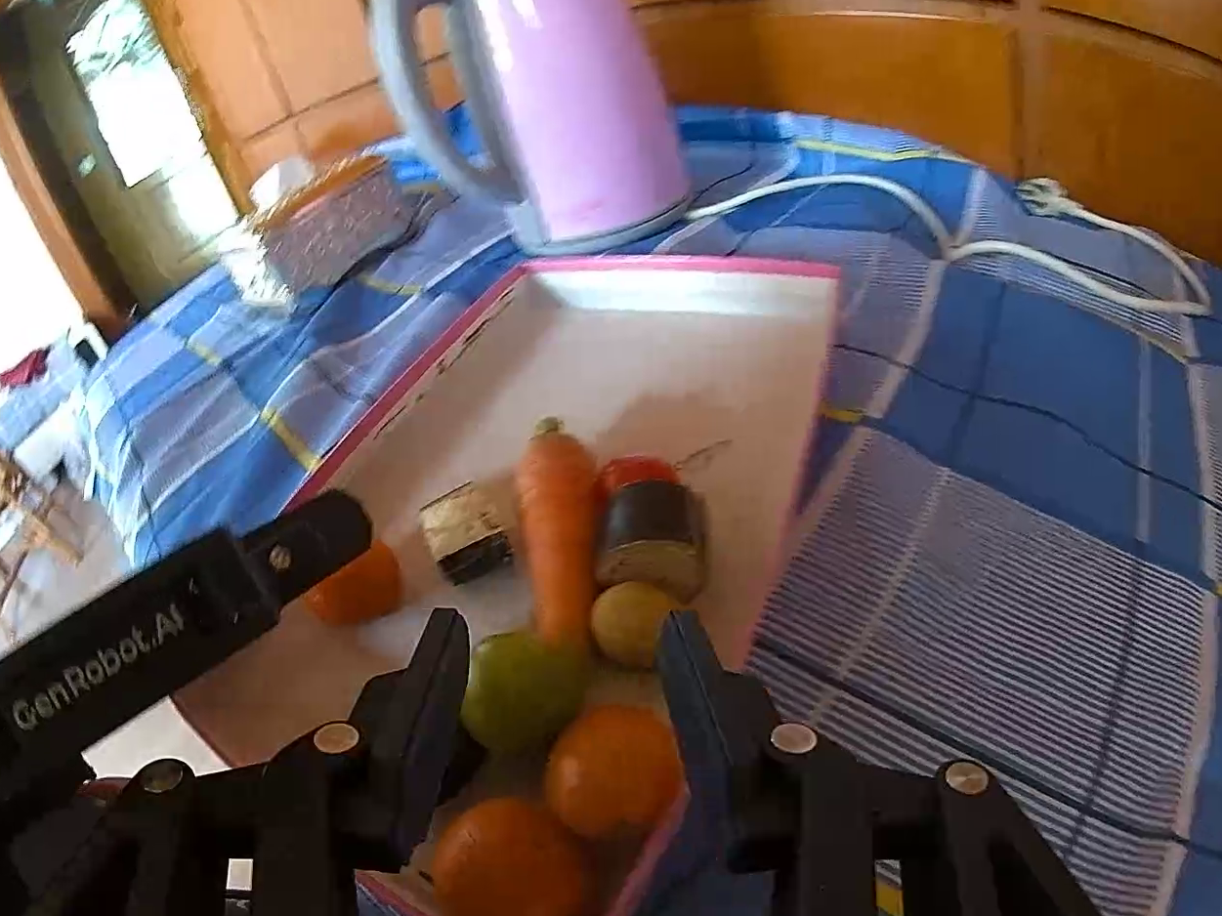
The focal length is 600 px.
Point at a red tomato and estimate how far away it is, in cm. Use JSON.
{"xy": [621, 471], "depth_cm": 20.5}
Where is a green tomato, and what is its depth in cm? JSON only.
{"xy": [524, 695], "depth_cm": 14.9}
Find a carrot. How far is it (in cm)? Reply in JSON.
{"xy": [556, 475], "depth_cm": 20.8}
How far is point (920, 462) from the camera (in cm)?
20.7
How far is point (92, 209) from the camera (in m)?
2.820
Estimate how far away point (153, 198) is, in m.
3.076
